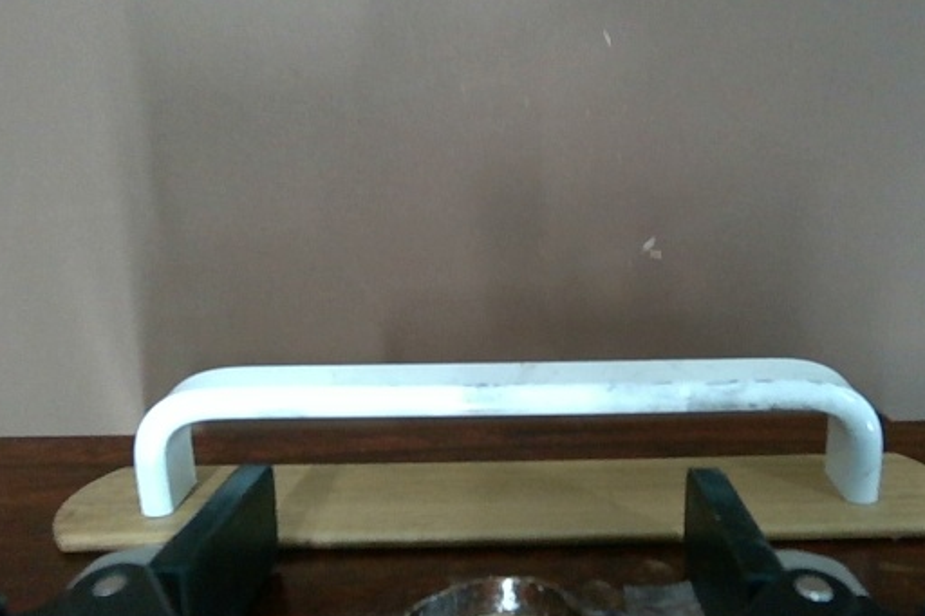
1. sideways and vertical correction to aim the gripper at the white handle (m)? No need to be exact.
For a straight-on approach to the white handle, shift the end effector 0.05m right and 0.03m up.
